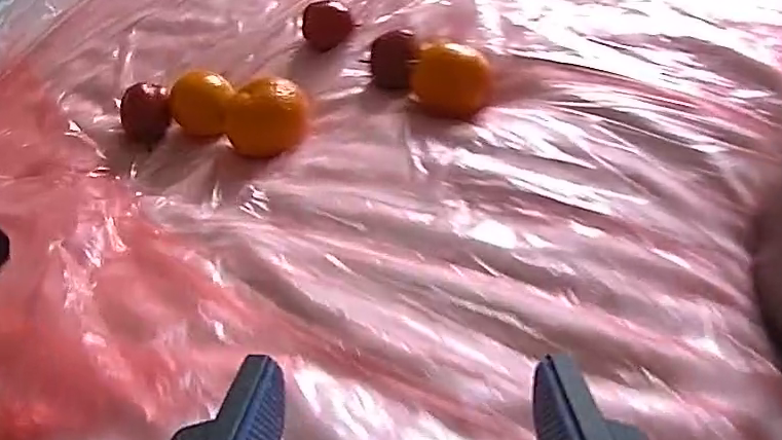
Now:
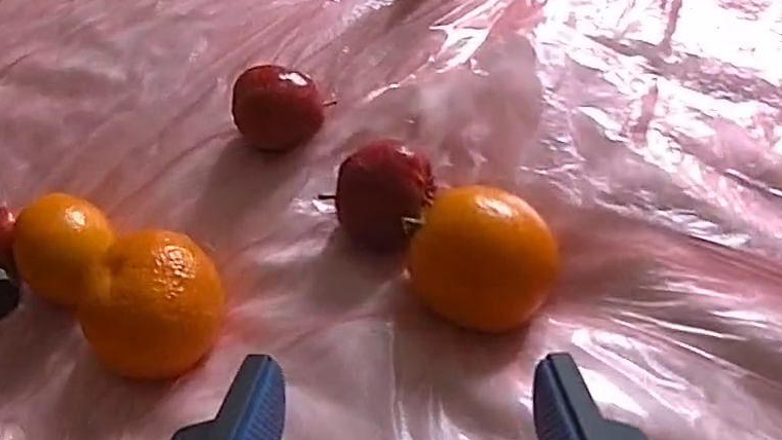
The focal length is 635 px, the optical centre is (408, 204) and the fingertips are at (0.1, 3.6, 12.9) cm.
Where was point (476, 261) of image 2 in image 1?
[448, 72]
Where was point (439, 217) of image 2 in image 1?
[427, 55]
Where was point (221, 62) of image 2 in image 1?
[287, 11]
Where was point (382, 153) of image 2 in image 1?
[394, 33]
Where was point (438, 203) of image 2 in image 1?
[424, 53]
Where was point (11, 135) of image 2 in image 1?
[149, 57]
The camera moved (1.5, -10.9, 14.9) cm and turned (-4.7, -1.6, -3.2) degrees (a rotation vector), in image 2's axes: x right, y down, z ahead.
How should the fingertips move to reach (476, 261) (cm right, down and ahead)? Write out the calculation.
Same point in image 1: (448, 72)
Lens distortion: small
Without the rotation = (448, 72) rotated by (4.7, 1.6, 3.2) degrees = (476, 19)
Shift in y = 19 - 261 = -242 px
Pixels from centre = 19 - 204 = -185 px
Depth = (focal length * move down - pixels from centre * move ahead) / shift = (635 * (-10.9) - (-185) * 14.9) / (-242) = (-6921.5 - (-2756.5)) / (-242) = -4165 / (-242) = 17.2 cm
Right of the camera = (x - centre x) * depth / focal length = (476 - 408) * 17.2 / 635 = 1.8 cm
Down from the camera = (y - centre y) * depth / focal length = (261 - 204) * 17.2 / 635 = 1.5 cm
Offset = (right, down, depth) - fingertips = (1.8, 1.5, 17.2) - (0.1, 3.6, 12.9) = (1.7, -2.1, 4.3) cm
Would closing now pinch that exact spot? no
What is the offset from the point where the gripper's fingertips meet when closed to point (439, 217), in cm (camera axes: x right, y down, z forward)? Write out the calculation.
Same point in image 1: (427, 55)
Lens distortion: small
Without the rotation = (427, 55) rotated by (4.7, 1.6, 3.2) degrees = (455, 0)
Shift in y = 0 - 217 = -217 px
Pixels from centre = 0 - 204 = -204 px
Depth = (focal length * move down - pixels from centre * move ahead) / shift = (635 * (-10.9) - (-204) * 14.9) / (-217) = (-6921.5 - (-3039.6)) / (-217) = -3881.9 / (-217) = 17.9 cm
Right of the camera = (x - centre x) * depth / focal length = (439 - 408) * 17.9 / 635 = 0.9 cm
Down from the camera = (y - centre y) * depth / focal length = (217 - 204) * 17.9 / 635 = 0.4 cm
Offset = (right, down, depth) - fingertips = (0.9, 0.4, 17.9) - (0.1, 3.6, 12.9) = (0.8, -3.2, 5.0) cm
Would closing now pinch that exact spot? no
